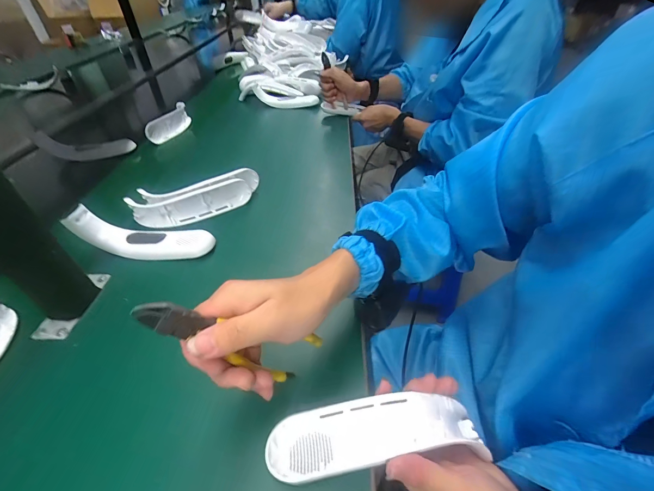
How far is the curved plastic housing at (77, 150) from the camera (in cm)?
72.2
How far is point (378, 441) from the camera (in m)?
0.261
